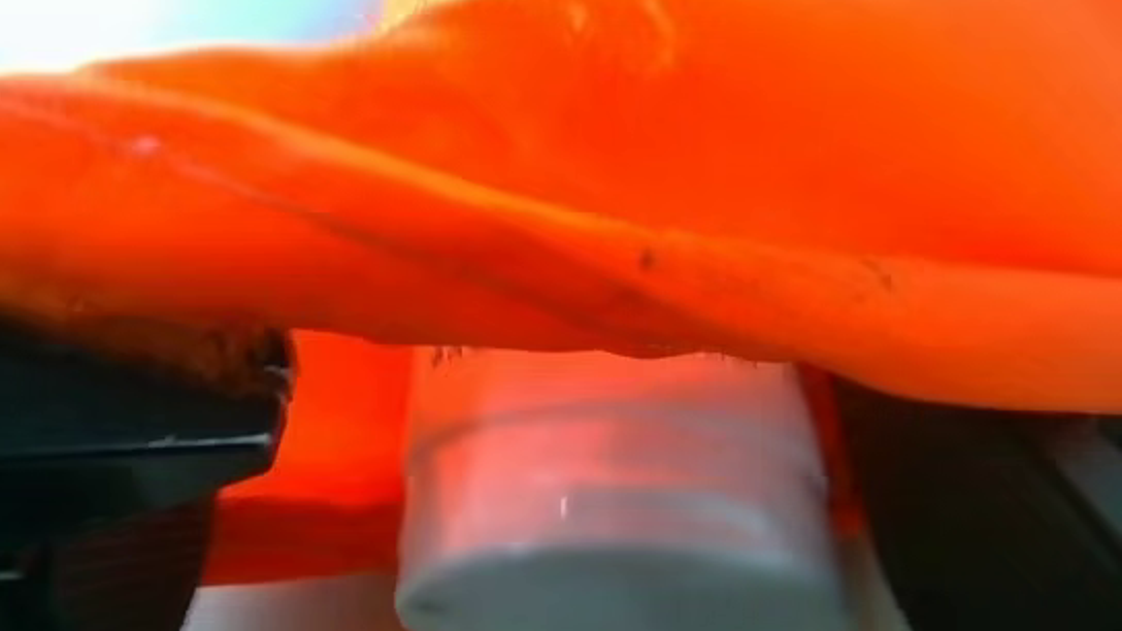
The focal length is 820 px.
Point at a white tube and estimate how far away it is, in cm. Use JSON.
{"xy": [615, 516], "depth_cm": 7.3}
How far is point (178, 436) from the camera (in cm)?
5.3
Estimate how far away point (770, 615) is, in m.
0.080
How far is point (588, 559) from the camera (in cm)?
7.4
